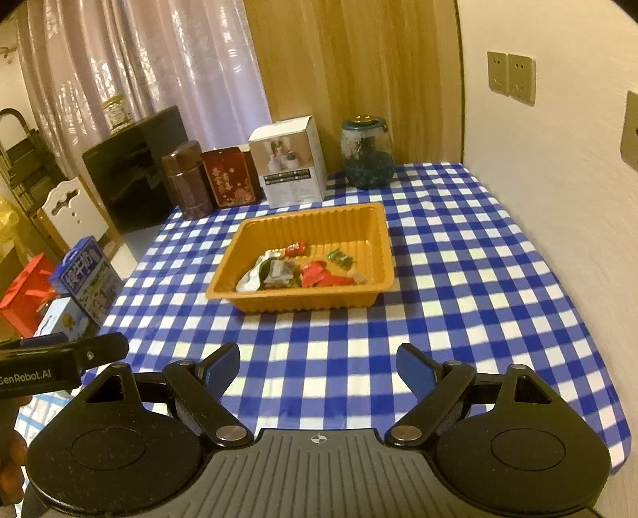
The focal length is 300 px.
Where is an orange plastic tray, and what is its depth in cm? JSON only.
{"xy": [355, 229], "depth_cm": 53.8}
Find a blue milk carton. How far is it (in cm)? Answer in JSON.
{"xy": [85, 275], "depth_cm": 80.6}
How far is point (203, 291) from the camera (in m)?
0.53
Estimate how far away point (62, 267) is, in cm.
72.6
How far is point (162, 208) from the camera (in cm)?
94.0
